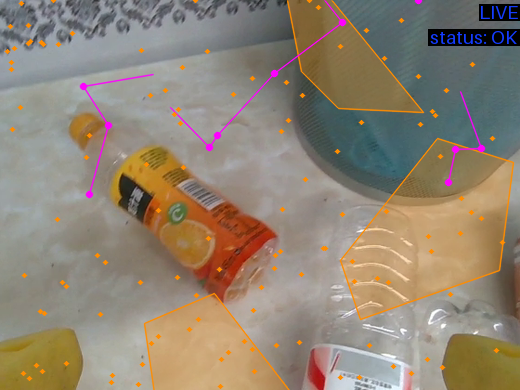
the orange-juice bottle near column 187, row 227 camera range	0.253 m
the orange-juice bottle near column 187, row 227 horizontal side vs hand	Left
